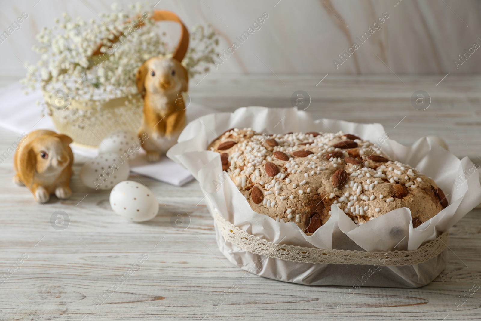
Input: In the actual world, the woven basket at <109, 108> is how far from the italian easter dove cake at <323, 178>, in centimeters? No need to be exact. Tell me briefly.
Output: They're about 30 centimeters apart.
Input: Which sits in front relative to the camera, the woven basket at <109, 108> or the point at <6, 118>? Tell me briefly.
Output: The woven basket at <109, 108>, it seems.
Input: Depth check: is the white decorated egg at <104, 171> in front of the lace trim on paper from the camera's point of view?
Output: no
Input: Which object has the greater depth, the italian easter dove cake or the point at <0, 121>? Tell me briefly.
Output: That would be the point at <0, 121>.
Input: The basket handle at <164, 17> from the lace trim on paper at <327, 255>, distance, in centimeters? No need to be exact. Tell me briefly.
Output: Estimated: 38 centimeters.
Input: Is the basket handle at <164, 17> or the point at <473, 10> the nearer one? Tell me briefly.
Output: The basket handle at <164, 17> is nearer the lens.
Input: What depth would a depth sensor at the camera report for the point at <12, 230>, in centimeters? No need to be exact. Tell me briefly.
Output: Around 61 centimeters.
